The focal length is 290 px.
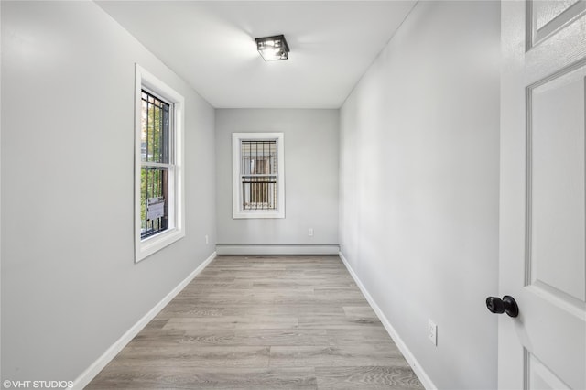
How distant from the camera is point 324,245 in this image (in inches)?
195

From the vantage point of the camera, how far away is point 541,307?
739 millimetres

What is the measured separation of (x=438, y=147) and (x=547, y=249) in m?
0.99

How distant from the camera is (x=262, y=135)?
4840 millimetres

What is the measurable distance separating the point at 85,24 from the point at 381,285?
297cm

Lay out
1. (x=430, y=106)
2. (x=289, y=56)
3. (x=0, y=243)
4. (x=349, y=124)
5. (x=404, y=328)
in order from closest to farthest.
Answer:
(x=0, y=243), (x=430, y=106), (x=404, y=328), (x=289, y=56), (x=349, y=124)

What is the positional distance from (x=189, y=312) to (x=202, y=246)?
1.48 meters

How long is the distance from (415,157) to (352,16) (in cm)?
112

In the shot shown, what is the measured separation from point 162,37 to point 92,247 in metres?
1.74

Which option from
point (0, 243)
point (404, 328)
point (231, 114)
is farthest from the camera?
point (231, 114)

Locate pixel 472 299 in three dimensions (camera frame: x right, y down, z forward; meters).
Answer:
(0.81, 0.47, 1.30)

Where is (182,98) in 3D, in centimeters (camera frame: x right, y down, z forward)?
(-130, -114, 339)

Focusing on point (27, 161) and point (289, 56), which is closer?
point (27, 161)

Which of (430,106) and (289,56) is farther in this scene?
(289,56)

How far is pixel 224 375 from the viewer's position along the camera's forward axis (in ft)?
6.18

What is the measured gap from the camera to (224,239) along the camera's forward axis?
4.89m

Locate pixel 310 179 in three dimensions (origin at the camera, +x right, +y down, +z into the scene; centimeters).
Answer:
(30, -26, 492)

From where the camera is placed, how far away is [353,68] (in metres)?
3.05

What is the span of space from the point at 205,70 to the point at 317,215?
9.31 feet

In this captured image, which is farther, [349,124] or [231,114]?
[231,114]

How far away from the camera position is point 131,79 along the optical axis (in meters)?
2.35

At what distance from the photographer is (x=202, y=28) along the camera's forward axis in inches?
89.0

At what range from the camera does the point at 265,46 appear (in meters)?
2.45
